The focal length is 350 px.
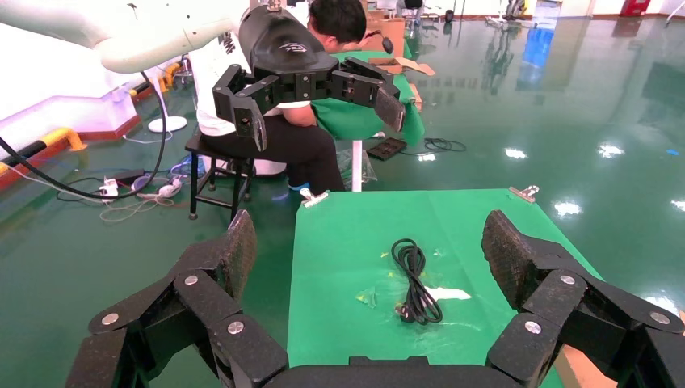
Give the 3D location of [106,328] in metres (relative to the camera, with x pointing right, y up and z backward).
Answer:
(-0.056, -0.031, -0.083)

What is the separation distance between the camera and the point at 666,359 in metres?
0.076

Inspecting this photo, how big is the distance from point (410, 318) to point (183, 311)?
1.940ft

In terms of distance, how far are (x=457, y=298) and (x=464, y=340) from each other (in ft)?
0.297

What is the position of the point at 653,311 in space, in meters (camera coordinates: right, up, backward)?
(0.077, -0.028, -0.087)

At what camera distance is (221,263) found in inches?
4.24

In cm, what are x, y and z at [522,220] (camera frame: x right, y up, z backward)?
(43.0, -5.4, -85.1)

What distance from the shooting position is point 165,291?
9.6 centimetres

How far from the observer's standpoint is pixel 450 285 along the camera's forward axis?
69.5 cm

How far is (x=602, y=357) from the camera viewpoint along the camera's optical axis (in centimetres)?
9.4

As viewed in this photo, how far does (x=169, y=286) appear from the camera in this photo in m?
0.098

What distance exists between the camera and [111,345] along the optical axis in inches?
3.02

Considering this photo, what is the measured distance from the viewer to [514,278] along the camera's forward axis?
121 mm

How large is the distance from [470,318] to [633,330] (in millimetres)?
596

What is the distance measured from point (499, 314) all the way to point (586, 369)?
15.1 centimetres

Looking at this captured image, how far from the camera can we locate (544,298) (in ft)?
0.292
